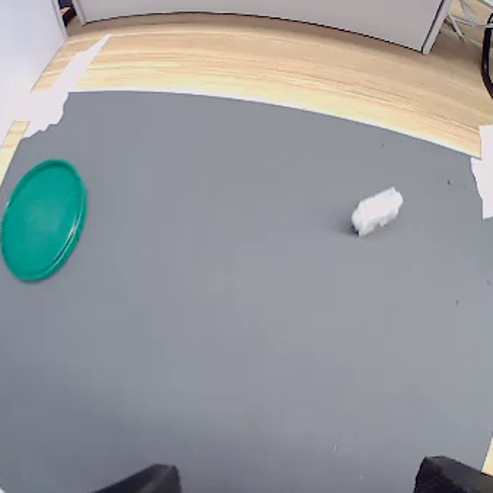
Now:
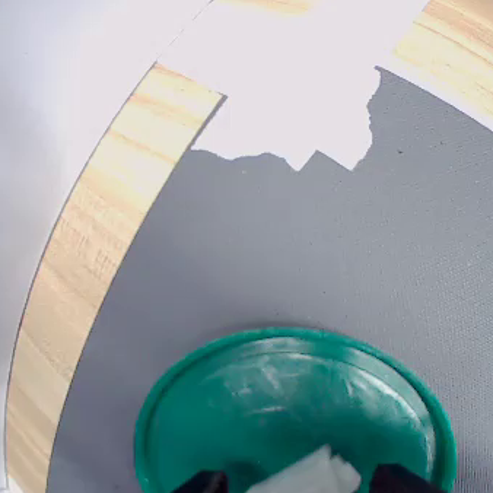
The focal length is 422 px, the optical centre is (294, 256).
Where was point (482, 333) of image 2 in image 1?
[91, 148]
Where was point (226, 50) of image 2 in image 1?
[31, 108]
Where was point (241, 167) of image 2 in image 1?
[32, 138]
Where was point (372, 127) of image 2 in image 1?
[64, 111]
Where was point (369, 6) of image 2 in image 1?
[72, 73]
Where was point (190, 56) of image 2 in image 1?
[22, 114]
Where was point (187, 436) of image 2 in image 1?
[14, 217]
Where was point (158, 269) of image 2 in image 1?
[12, 174]
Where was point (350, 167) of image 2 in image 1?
[57, 124]
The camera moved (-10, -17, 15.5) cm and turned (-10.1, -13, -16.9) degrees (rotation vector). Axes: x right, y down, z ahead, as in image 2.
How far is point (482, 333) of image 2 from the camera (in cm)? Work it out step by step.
Same point in image 1: (91, 148)
Lens distortion: too large to triangulate
Depth ≈ 9.3 cm
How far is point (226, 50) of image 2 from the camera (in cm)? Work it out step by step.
Same point in image 1: (31, 108)
Lens distortion: too large to triangulate
Depth ≈ 11.2 cm
